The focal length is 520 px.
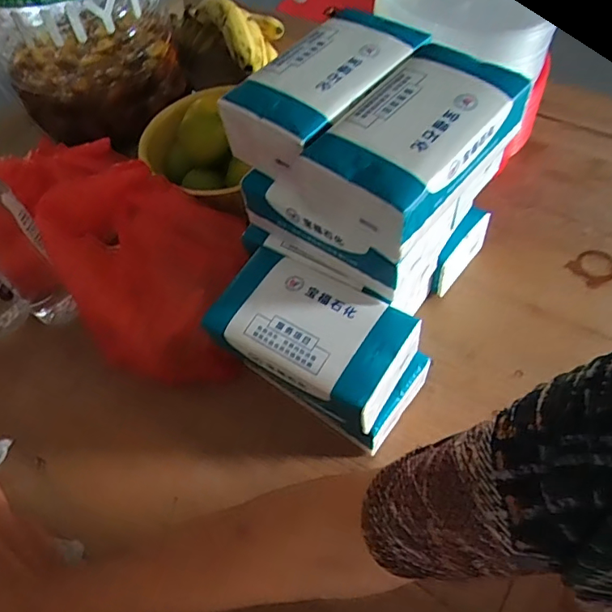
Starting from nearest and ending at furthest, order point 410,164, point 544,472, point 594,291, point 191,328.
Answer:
point 544,472 < point 410,164 < point 191,328 < point 594,291

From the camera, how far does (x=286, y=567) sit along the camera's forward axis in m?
0.319

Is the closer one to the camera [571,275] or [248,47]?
[571,275]

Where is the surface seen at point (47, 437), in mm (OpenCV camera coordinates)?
(-249, 127, 505)

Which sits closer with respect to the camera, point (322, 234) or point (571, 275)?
point (322, 234)

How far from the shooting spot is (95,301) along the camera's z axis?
1.560ft

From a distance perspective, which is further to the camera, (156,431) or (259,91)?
(156,431)

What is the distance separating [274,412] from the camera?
18.91 inches

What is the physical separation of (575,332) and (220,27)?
0.609 m

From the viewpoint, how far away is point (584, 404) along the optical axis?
214 millimetres

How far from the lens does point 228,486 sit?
1.536 feet

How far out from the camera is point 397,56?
40.6cm

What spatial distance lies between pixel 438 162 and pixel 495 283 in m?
0.258

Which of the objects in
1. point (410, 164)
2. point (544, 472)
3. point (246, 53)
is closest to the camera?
point (544, 472)

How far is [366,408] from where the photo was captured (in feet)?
1.248

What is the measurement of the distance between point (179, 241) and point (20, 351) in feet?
0.751

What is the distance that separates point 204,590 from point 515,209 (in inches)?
20.20

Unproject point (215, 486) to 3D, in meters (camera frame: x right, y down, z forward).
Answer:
(-0.081, 0.162, 0.469)

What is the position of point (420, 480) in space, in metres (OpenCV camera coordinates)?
(0.059, 0.090, 0.270)

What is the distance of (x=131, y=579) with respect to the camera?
13.36 inches

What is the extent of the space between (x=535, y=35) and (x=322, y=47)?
21.0 centimetres

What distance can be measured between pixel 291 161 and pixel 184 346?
0.197 metres

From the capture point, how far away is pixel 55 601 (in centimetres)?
34.5
